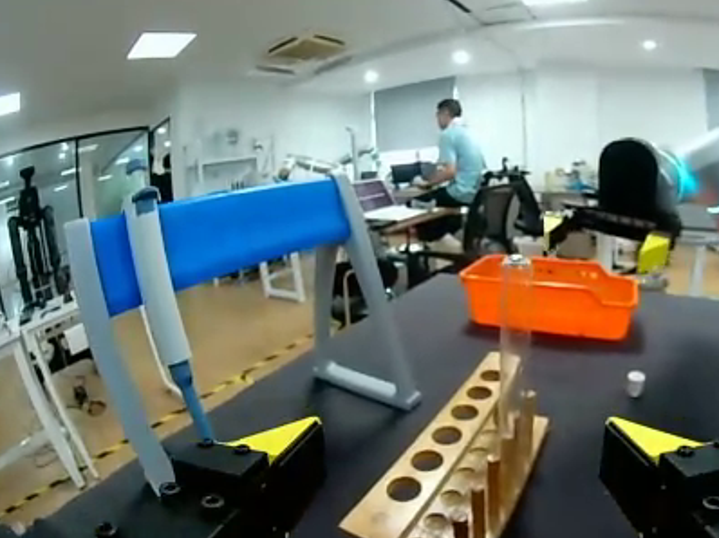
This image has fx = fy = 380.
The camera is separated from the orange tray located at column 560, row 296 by fifty-two centimetres.
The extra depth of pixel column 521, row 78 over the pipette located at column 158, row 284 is four hundred forty centimetres.
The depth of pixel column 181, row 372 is twenty-four centimetres.
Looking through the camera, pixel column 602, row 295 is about fifty-eight centimetres away.
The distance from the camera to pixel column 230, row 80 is four hundred fifty-six centimetres.
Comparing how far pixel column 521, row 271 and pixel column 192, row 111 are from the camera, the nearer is pixel column 521, row 271.
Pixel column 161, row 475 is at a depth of twenty-two centimetres.
